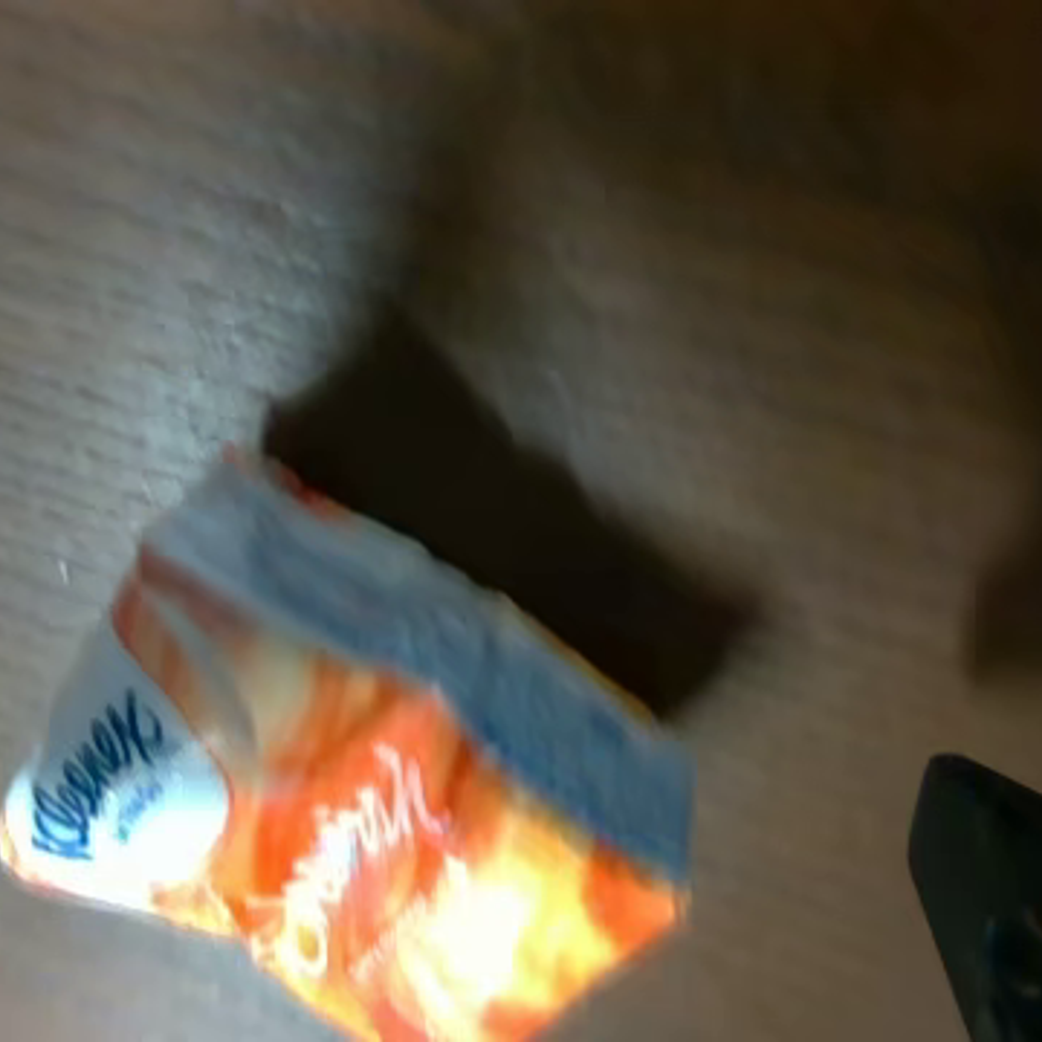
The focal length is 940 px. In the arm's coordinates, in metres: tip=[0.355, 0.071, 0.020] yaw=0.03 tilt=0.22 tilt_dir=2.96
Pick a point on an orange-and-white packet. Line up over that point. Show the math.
Orange-and-white packet: pixel (345, 780)
Where the gripper would land: (414, 846)
Gap right in the image ≈ -0.007 m
Gap up in the image ≈ 0.007 m
Image right, in the arm's axes = (cos(yaw), sin(yaw)) = (cos(0.03), sin(0.03)) = (1.000, 0.030)
Image up, in the arm's axes = (-sin(yaw), cos(yaw)) = (-0.030, 1.000)
Move = gap right * image right + gap up * image up = -0.007 * (1.000, 0.030) + 0.007 * (-0.030, 1.000) = (-0.007, 0.007) m
Target = tip + move = (0.355, 0.071) + (-0.007, 0.007) = (0.348, 0.078) m
Length of the move = sqrt((-0.007)^2 + 0.007^2) = 0.010 m
Lined up to begin with (within 0.02 m)? 0.010 < 0.02, so yes
